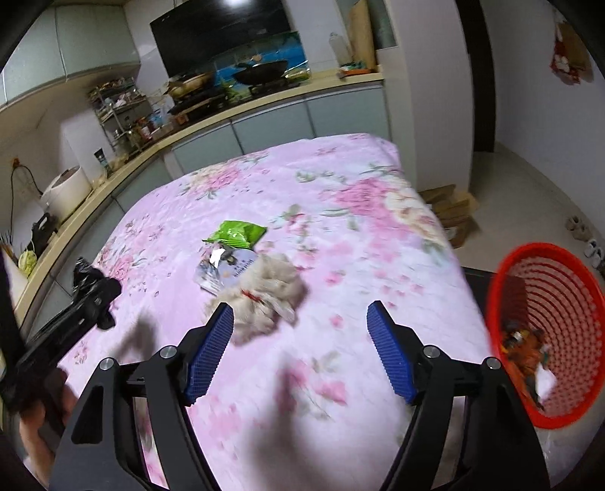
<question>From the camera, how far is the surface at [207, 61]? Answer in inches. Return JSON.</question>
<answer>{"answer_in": 42.7}</answer>
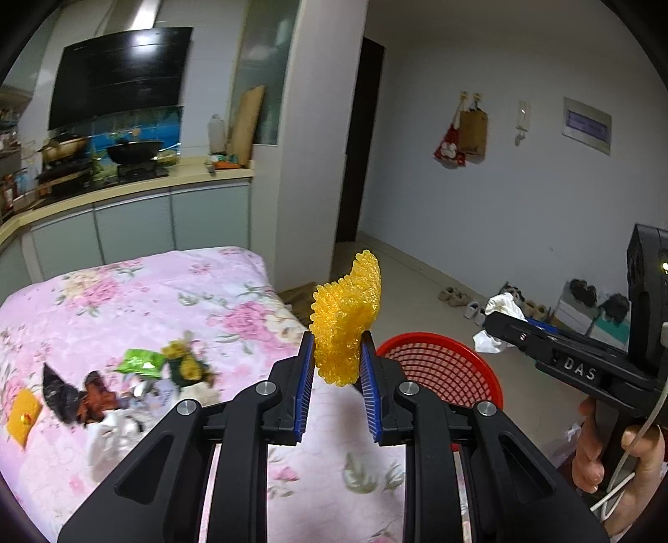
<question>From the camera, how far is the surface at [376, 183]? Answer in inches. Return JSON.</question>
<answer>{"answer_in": 89.9}</answer>
